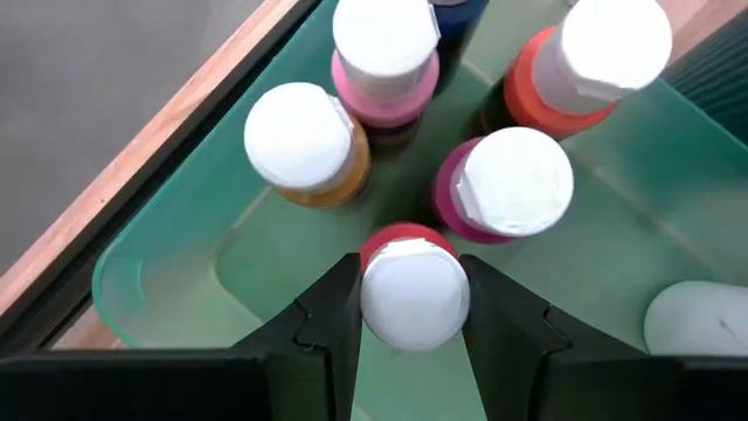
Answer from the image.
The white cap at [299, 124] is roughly 0.027 m across.
